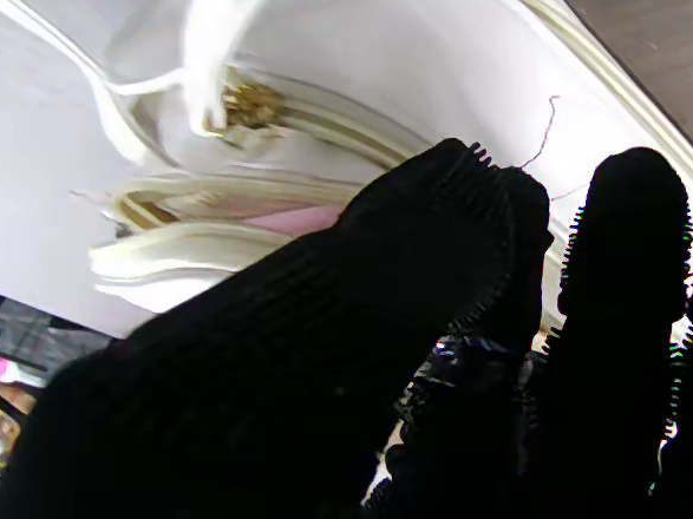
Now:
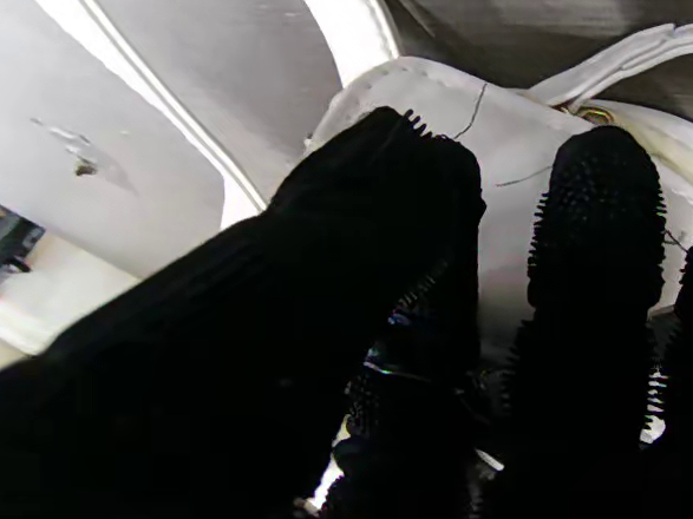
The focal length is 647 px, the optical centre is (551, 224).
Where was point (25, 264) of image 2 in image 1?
hidden
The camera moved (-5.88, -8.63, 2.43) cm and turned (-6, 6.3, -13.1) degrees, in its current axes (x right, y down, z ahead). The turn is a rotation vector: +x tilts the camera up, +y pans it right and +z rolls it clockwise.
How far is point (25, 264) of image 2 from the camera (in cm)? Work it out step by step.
Match in image 1: hidden, so can't triangulate
Estimated depth ≈ 89.2 cm
